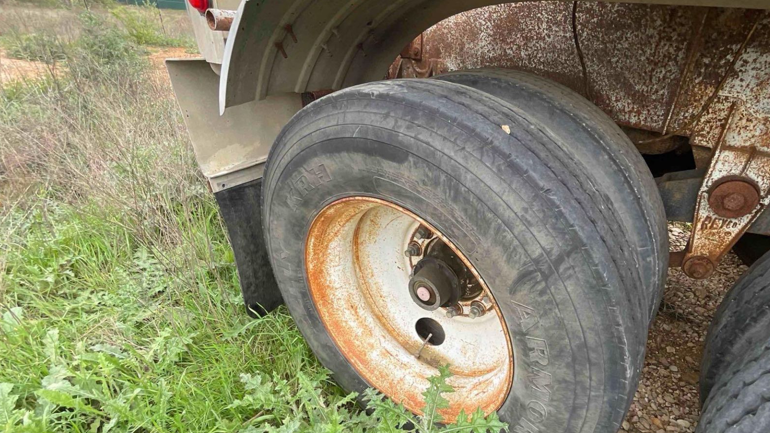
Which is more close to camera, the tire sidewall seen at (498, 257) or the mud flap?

the tire sidewall

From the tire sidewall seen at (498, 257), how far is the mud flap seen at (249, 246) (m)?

~1.04 metres

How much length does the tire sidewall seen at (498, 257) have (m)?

~1.04 metres

